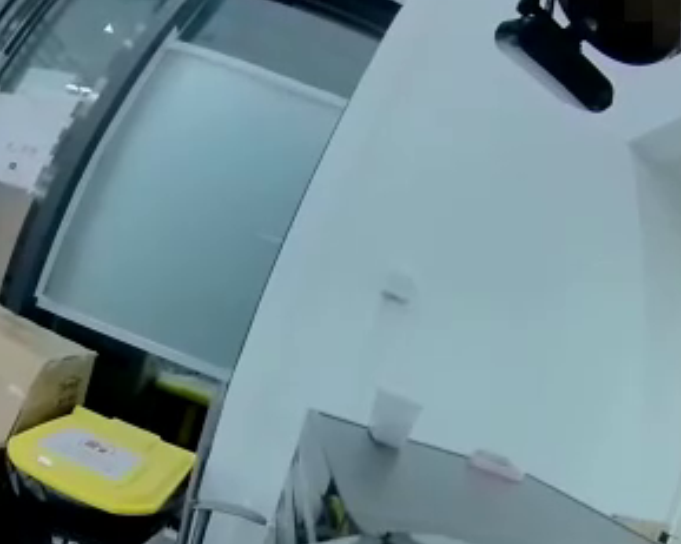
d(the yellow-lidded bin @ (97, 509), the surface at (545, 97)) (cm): 192
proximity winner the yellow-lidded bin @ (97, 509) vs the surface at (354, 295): yellow-lidded bin @ (97, 509)
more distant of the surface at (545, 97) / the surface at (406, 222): surface at (545, 97)
